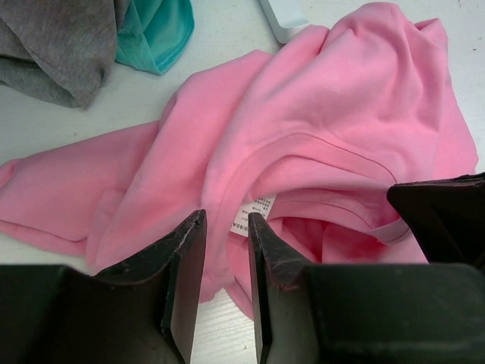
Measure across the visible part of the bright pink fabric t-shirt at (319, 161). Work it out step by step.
True span ≈ 38.5 cm
Opposite edges: (79, 254), (457, 109)
Span in pixels = √((457 − 79)² + (254 − 109)²) = 405 px
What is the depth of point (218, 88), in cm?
25.8
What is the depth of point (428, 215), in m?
0.180
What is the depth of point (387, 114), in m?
0.261
